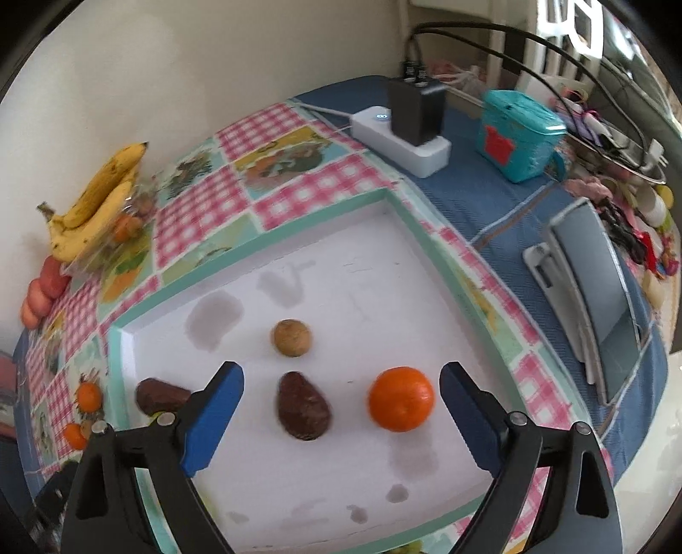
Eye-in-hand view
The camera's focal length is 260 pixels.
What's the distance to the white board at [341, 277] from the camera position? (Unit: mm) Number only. 196
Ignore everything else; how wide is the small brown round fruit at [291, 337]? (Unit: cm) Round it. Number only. 3
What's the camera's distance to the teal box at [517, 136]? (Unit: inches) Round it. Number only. 7
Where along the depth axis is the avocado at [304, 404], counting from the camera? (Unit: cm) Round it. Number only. 13
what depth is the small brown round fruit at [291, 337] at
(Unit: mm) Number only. 159
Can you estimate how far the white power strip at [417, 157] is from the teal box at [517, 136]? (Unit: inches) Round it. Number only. 4
